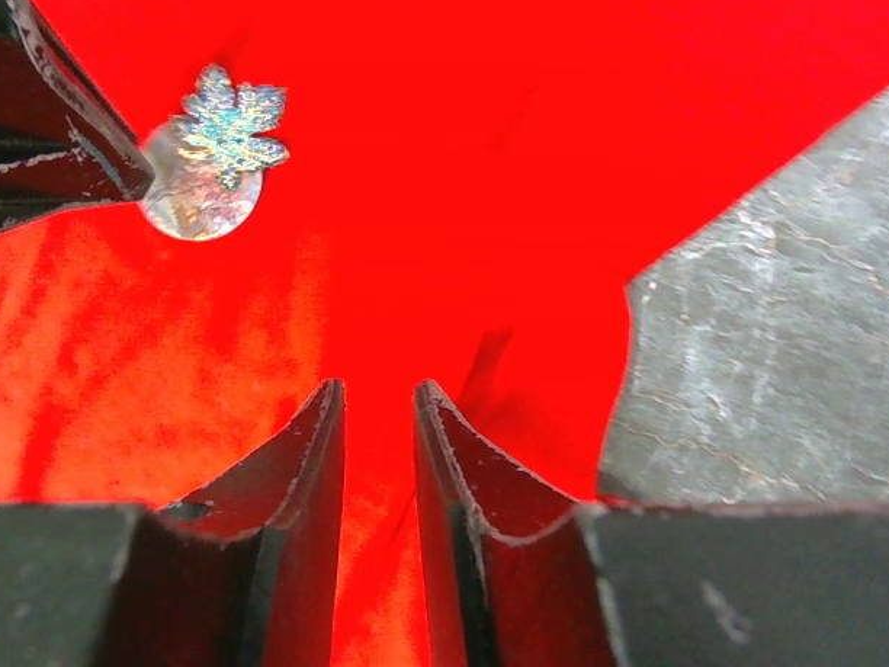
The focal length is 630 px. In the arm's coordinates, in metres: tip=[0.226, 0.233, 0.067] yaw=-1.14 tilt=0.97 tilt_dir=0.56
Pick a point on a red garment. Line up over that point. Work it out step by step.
Red garment: pixel (539, 115)
Going straight down, the gripper lands at: (412, 384)
Error right in the picture ≈ 0.042 m
Error up in the picture ≈ 0.086 m
Picture right, in the arm's axes = (cos(yaw), sin(yaw)) = (cos(-1.14), sin(-1.14)) = (0.418, -0.909)
Picture up, in the arm's axes = (-sin(yaw), cos(yaw)) = (0.909, 0.418)
Move = error right * picture right + error up * picture up = 0.042 * (0.418, -0.909) + 0.086 * (0.909, 0.418) = (0.096, -0.002) m
Target = tip + move = (0.226, 0.233) + (0.096, -0.002) = (0.322, 0.231) m
Distance to move = sqrt(0.096^2 + (-0.002)^2) = 0.096 m
Lined up already (within 0.02 m)? 0.096 >= 0.02, so no
